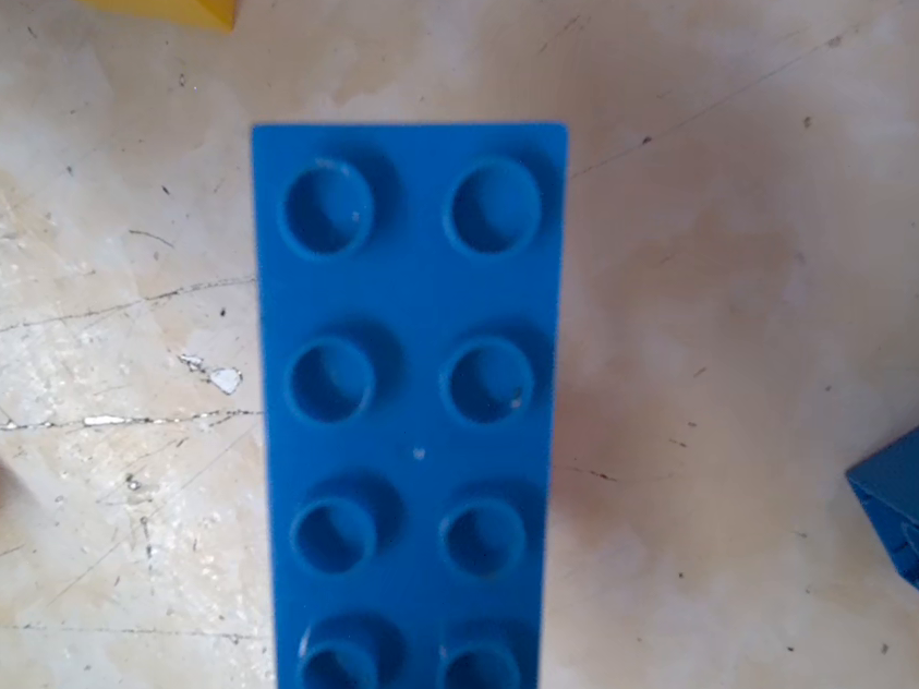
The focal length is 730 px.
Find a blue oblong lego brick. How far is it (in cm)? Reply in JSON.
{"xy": [406, 280], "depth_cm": 7.5}
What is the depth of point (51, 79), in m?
0.16
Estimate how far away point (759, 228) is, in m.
0.17
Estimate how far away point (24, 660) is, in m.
0.20
